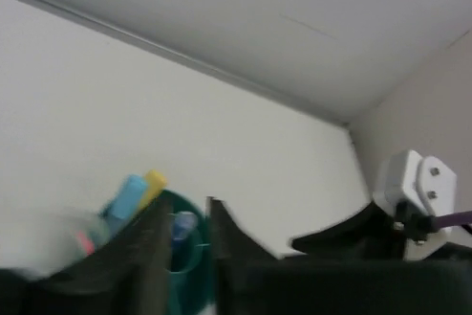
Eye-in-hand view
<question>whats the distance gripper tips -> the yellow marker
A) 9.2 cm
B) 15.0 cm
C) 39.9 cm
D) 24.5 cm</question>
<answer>D) 24.5 cm</answer>
